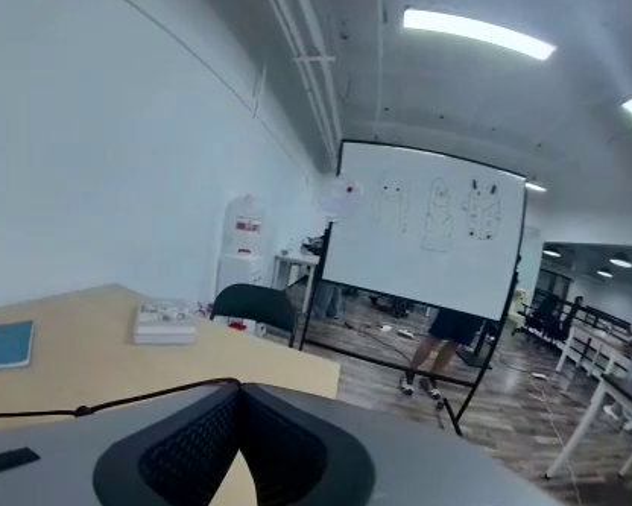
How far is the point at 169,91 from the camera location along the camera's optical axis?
885mm

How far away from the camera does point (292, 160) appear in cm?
306.8

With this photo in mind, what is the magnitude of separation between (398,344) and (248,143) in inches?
104.05

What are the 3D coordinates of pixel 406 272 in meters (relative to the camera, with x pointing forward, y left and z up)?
(1.345, -0.518, -0.107)

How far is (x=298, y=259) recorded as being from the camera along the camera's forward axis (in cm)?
303.8

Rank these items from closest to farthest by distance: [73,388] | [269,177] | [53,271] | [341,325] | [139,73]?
[73,388] → [53,271] → [139,73] → [269,177] → [341,325]

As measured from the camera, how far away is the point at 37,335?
0.267 metres

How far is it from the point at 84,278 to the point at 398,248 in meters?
1.556

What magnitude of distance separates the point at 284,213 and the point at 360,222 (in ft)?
6.024

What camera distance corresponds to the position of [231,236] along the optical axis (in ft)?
5.353

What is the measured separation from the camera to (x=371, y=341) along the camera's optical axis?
8.471 feet

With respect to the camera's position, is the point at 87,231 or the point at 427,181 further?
the point at 427,181

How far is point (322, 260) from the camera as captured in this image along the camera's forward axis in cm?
141.2

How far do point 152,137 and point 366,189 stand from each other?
3.855 feet

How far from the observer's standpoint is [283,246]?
321.2 centimetres

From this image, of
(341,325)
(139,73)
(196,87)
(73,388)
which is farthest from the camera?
(341,325)

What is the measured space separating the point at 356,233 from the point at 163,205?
108.4cm

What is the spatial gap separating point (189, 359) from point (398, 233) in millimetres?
1229

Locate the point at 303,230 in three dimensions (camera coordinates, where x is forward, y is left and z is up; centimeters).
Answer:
(420.1, 22.4, 41.2)

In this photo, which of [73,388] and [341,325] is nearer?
[73,388]

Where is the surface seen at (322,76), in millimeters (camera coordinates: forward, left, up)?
(2297, -187, 1940)

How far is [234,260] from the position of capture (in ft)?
5.307
